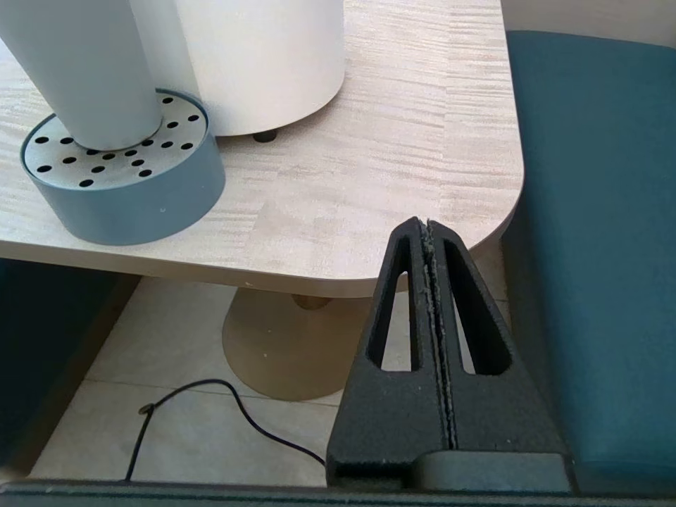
what is distance of the drip tray near x=130, y=186 to the camera
A rough figure will do.
12 in

Which of the two, pixel x=206, y=293 or the cup near x=81, y=64, is further from the camera?
Pixel x=206, y=293

Depth of pixel x=568, y=232 from the viewer? A rough figure will do.
29 in

What distance separates pixel x=132, y=143 from the camera? A rough figure will do.
13 in

